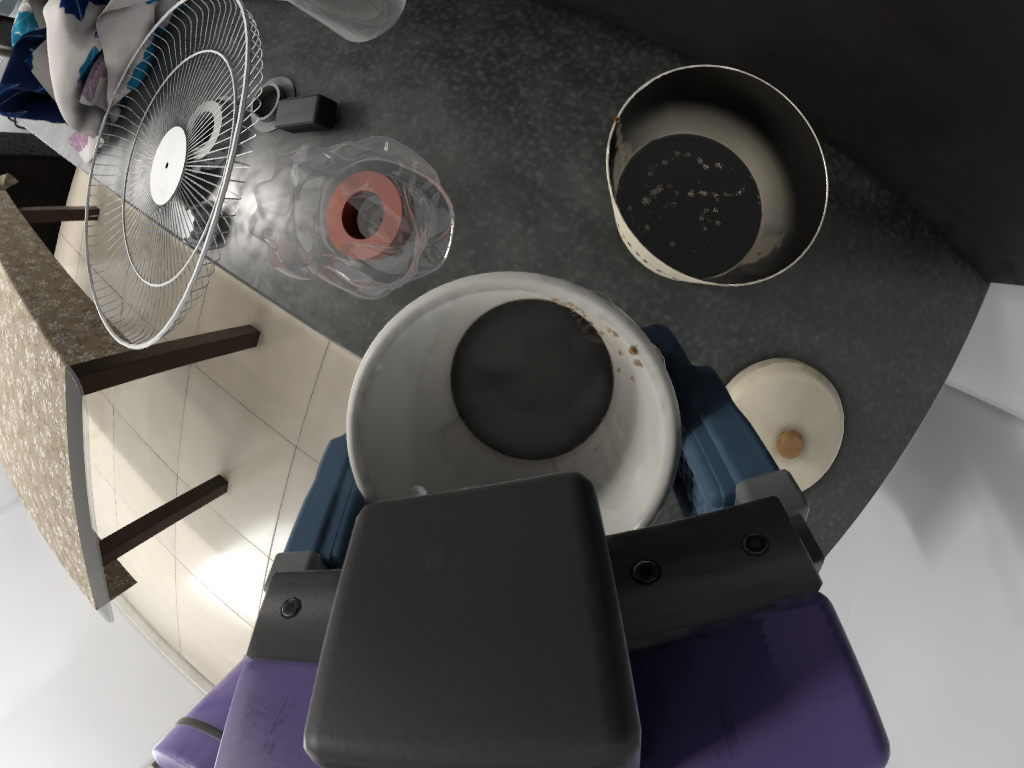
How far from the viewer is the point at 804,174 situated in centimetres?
18.8

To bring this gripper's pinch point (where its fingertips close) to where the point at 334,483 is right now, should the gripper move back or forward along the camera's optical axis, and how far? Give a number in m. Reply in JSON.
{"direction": "back", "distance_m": 0.046}

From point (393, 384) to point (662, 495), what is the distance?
0.076m

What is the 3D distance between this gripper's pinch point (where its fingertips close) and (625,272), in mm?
203

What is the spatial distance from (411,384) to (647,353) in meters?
0.077

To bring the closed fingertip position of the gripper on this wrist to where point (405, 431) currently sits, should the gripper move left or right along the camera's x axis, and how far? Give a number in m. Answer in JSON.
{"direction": "left", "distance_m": 0.035}

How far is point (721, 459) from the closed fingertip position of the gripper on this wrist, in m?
0.080

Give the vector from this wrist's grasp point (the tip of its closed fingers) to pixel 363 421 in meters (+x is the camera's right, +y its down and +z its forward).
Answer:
(-0.039, 0.008, -0.048)

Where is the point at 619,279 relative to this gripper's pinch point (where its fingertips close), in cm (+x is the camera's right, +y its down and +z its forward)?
(7.6, -7.8, 17.0)

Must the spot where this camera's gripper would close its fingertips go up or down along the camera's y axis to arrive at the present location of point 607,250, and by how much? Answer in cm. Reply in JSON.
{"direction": "up", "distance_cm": 9.9}

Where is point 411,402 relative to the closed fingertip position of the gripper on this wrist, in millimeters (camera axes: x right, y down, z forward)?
(-35, 5, -12)

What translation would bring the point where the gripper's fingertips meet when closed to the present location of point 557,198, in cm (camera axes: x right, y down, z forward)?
(3.1, -13.9, 16.6)

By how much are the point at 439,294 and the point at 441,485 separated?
0.070 meters

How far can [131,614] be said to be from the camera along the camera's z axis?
2.253 metres

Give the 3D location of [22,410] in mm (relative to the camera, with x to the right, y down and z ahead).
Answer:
(-1387, 75, 788)

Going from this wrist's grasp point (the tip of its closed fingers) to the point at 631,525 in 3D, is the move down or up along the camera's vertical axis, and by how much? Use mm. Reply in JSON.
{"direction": "down", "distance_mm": 33}

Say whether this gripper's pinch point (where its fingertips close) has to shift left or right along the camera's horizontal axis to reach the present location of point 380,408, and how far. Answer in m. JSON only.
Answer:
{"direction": "left", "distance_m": 0.037}

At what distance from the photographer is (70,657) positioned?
1668 millimetres

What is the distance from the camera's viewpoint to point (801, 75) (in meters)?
0.206

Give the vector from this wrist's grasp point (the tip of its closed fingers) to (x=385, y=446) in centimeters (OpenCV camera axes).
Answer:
(-3.7, 1.6, -3.4)
